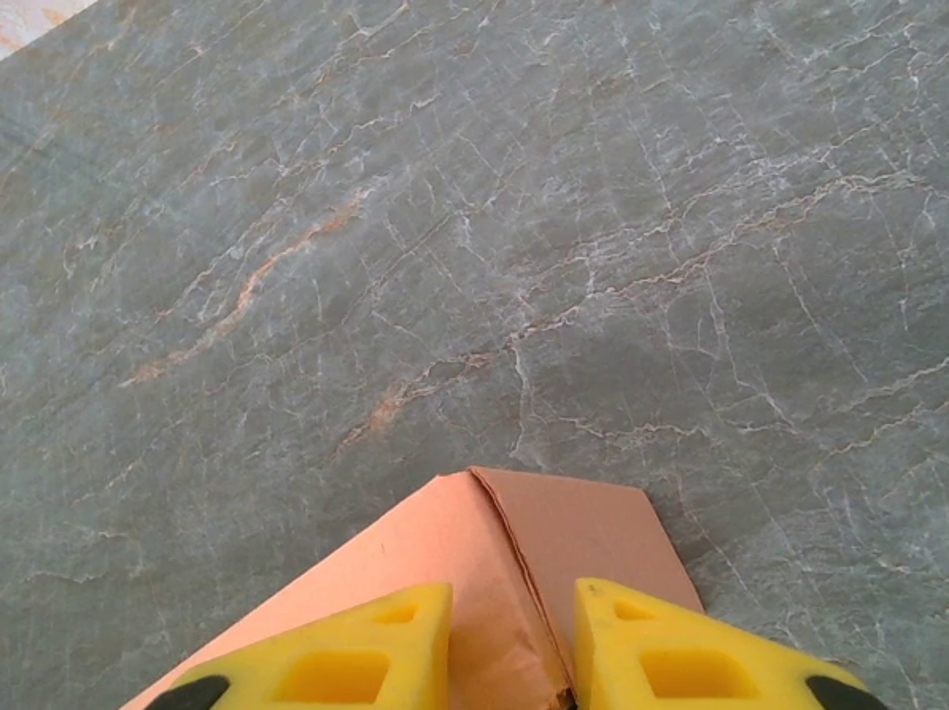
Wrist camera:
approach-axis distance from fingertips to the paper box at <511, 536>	9 mm
